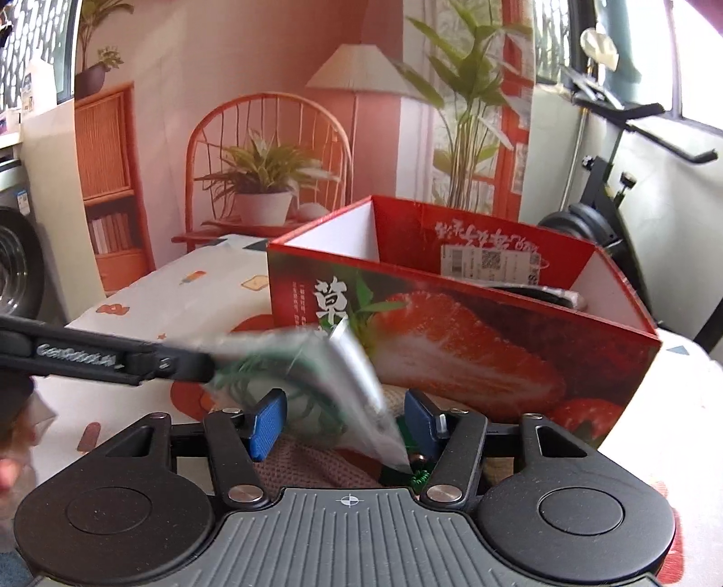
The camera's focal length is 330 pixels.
Prompt: Could you figure out which of point 368,333 and the pouch @ 334,366 is farther away?
Response: The farther one is point 368,333.

Prompt: Can you measure point 449,255 to the box @ 452,325, in inches?
Response: Around 8.9in, point to point.

Prompt: How far away from the viewer does the box @ 452,325 sit, in inches?
Response: Its depth is about 8.5in.

Prompt: How far apart are point 528,534 and the pouch @ 334,366 in real space, point to point, in inches?
Response: Best guess: 5.0in.

Prompt: Which of point 95,177 and point 371,301 is at the front, depth-wise?
Response: It's point 371,301.

Prompt: Pick the nearer of point 528,534 and point 414,342.
Response: Point 528,534 sits closer.

Prompt: How do point 193,95 and point 449,255 compare, which is closer to the camera?
Response: Closer: point 449,255

